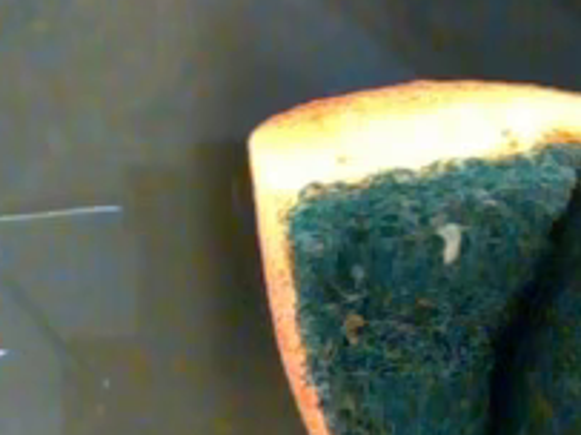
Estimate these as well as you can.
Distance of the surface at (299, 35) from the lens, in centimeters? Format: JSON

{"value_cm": 16.7}

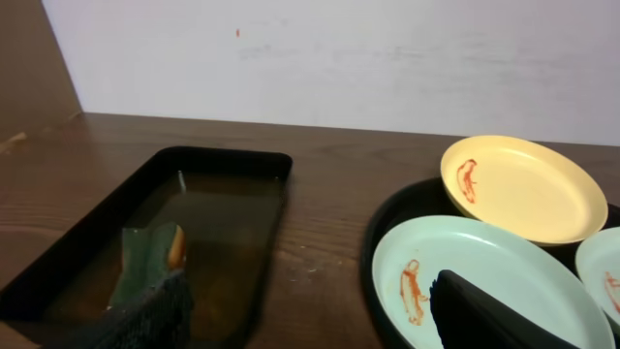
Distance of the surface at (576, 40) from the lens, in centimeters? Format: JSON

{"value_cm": 49.0}

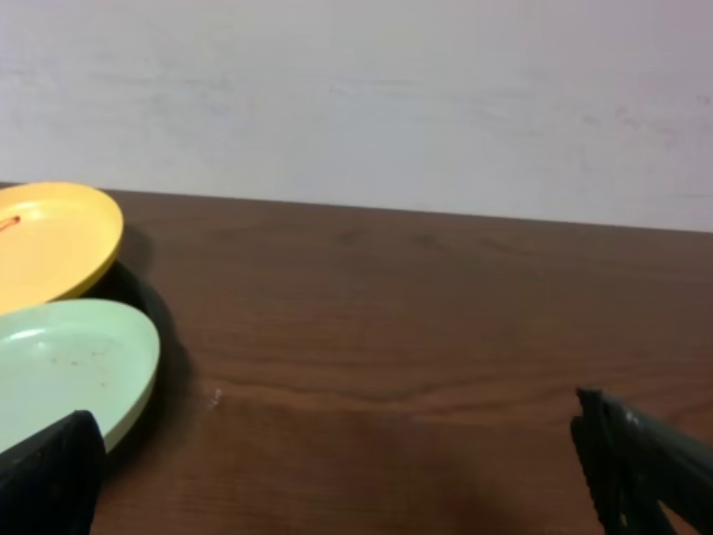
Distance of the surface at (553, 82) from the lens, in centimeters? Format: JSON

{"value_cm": 53.6}

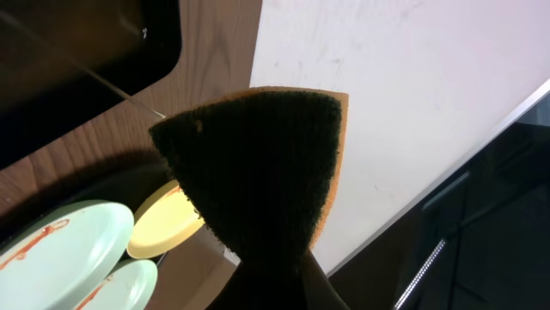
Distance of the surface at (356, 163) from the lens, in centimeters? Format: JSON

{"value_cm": 48.8}

